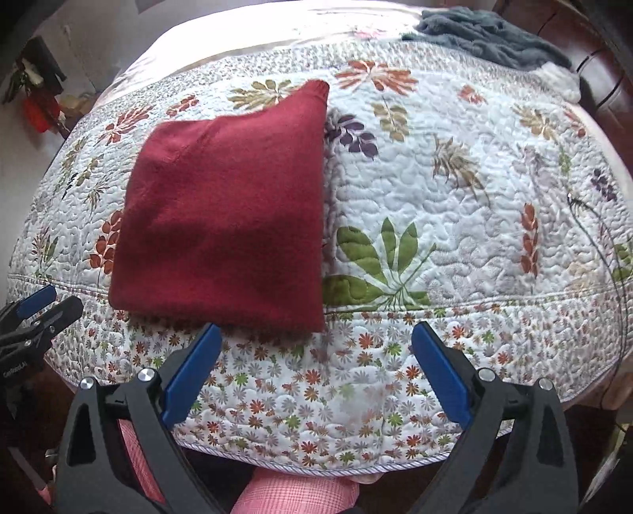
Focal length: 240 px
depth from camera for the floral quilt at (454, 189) 7.9 in
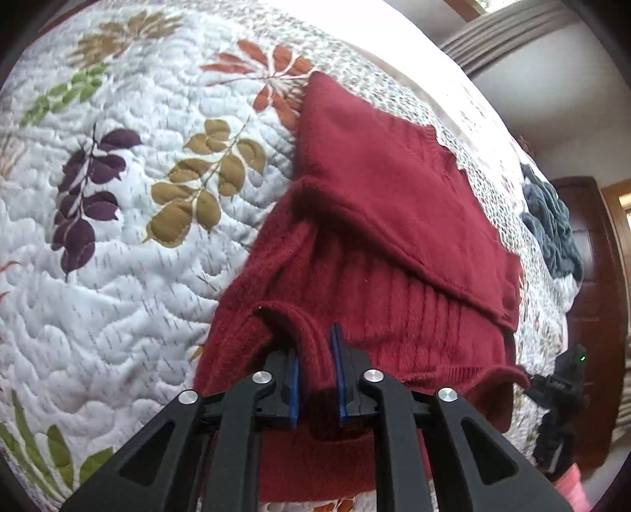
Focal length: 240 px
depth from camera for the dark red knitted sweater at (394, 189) 7.9 in
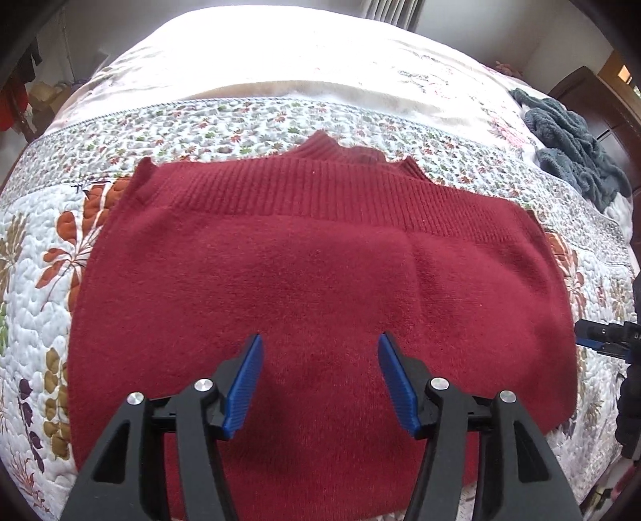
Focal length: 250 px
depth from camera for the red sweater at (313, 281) 6.4 in
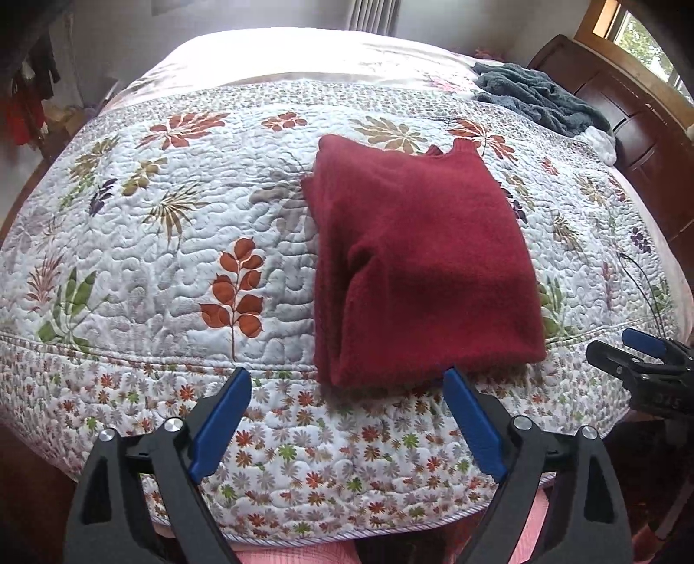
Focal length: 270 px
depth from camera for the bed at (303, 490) 6.3 in
